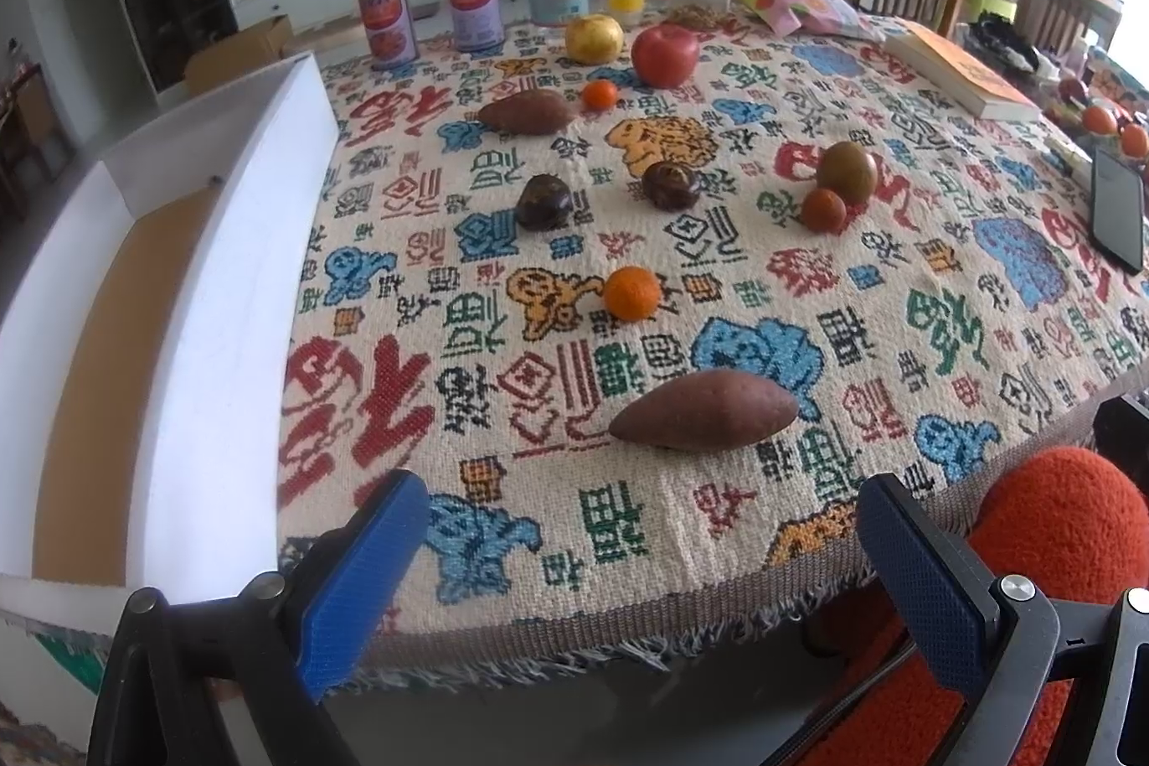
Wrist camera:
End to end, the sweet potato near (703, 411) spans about 3.5 inches.
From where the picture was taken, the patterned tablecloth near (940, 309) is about 12.1 inches away.
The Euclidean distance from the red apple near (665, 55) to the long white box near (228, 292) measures 16.4 inches.
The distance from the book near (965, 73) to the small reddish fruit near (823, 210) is 15.8 inches.
